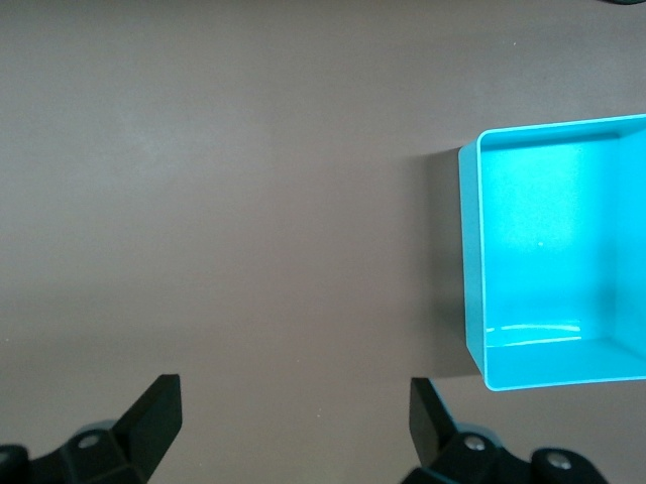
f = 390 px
Q: What distance separates pixel (502, 183) from the camera?
A: Approximately 21.5 inches.
Q: What's the camera depth reading for pixel (460, 50)?
A: Approximately 20.6 inches.
Q: What depth would a depth sensor at the camera report for pixel (590, 99)?
A: Approximately 20.8 inches.
Q: Pixel (444, 98) — depth?
A: Approximately 21.0 inches.
Q: Say the depth of pixel (90, 81).
A: Approximately 21.2 inches.
Q: I want to know how far pixel (598, 451) is from the camera.
A: Approximately 24.0 inches.
Q: Pixel (451, 110): less than 8.7 inches from camera?
A: No.
